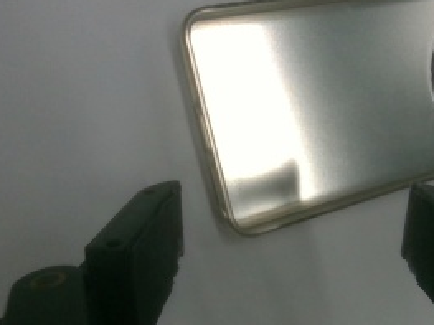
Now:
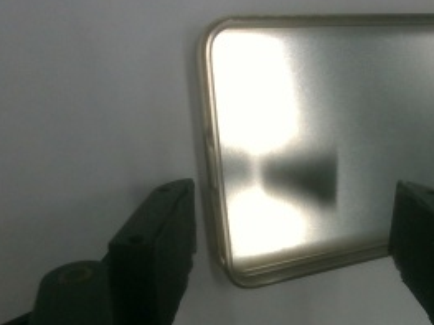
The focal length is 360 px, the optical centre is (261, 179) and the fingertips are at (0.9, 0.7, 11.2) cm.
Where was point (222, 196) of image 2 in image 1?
[216, 157]
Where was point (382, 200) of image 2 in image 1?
[359, 152]
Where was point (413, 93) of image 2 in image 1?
[370, 56]
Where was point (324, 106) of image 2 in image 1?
[294, 75]
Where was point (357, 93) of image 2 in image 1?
[321, 61]
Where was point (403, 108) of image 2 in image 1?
[364, 70]
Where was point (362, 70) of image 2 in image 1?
[323, 41]
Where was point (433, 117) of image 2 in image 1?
[392, 75]
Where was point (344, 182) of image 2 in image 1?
[323, 139]
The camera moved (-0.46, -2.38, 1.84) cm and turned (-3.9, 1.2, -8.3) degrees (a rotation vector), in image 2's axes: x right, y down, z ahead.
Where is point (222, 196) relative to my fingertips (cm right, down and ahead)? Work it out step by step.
In image 1: (216, 157)
Lens distortion: small
With the camera's turn undone = (216, 157) rotated by (3.9, -1.2, 8.3) degrees = (213, 125)
Shift in y = 125 - 196 = -71 px
Pixels from centre = 125 - 179 = -54 px
Depth = (focal length × move down - pixels from centre × move ahead) / shift = (360 × (-2.38) - (-54) × 1.84) / (-71) = (-856.8 - (-99.36)) / (-71) = -757.44 / (-71) = 10.7 cm
Right of the camera = (x - centre x) × depth / focal length = (222 - 261) × 10.7 / 360 = -1.2 cm
Down from the camera = (y - centre y) × depth / focal length = (196 - 179) × 10.7 / 360 = 0.5 cm
Offset = (right, down, depth) - fingertips = (-1.2, 0.5, 10.7) - (0.9, 0.7, 11.2) = (-2.1, -0.2, -0.5) cm
If I closed now, would that point be between the fingertips? maybe
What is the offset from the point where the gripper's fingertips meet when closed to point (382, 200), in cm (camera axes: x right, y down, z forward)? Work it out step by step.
In image 1: (359, 152)
Lens distortion: small
With the camera's turn undone = (359, 152) rotated by (3.9, -1.2, 8.3) degrees = (356, 141)
Shift in y = 141 - 200 = -59 px
Pixels from centre = 141 - 179 = -38 px
Depth = (focal length × move down - pixels from centre × move ahead) / shift = (360 × (-2.38) - (-38) × 1.84) / (-59) = (-856.8 - (-69.92)) / (-59) = -786.88 / (-59) = 13.3 cm
Right of the camera = (x - centre x) × depth / focal length = (382 - 261) × 13.3 / 360 = 4.5 cm
Down from the camera = (y - centre y) × depth / focal length = (200 - 179) × 13.3 / 360 = 0.8 cm
Offset = (right, down, depth) - fingertips = (4.5, 0.8, 13.3) - (0.9, 0.7, 11.2) = (3.6, 0.1, 2.1) cm
If I closed now, would that point be between the fingertips? no
